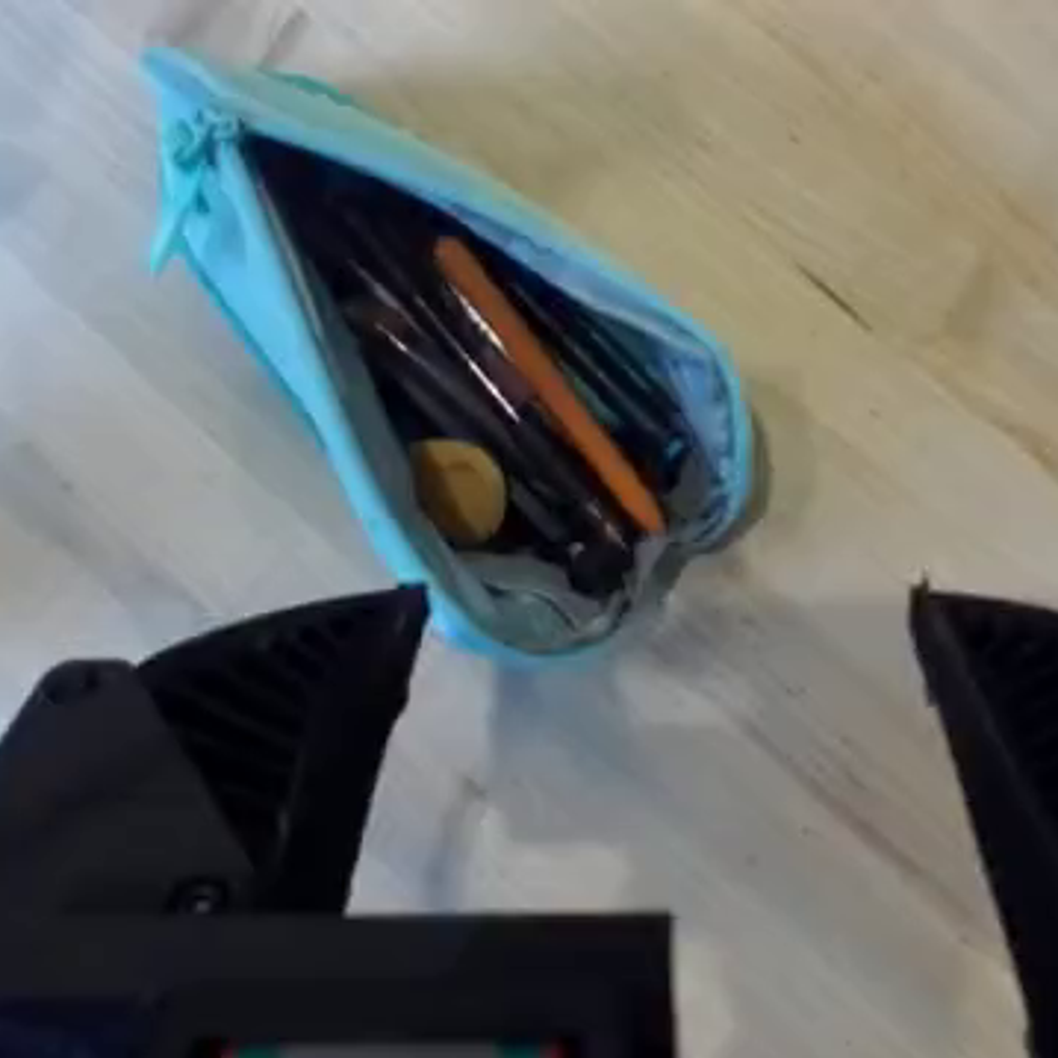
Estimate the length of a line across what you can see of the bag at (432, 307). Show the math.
Physical span ≈ 20.9 cm
Edges: (235, 68), (668, 593)
Span in pixels = √((668 - 235)² + (593 - 68)²) = 681 px
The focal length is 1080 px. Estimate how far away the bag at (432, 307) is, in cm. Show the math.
Distance from the camera = focal length · physical span / span in pixels = 1080 · 20.9 / 681 = 33.1 cm
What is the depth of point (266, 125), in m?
0.288
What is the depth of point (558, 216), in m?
0.385
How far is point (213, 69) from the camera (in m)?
0.299
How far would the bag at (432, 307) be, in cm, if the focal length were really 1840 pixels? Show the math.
Distance from the camera = focal length · physical span / span in pixels = 1840 · 20.9 / 681 = 56.5 cm
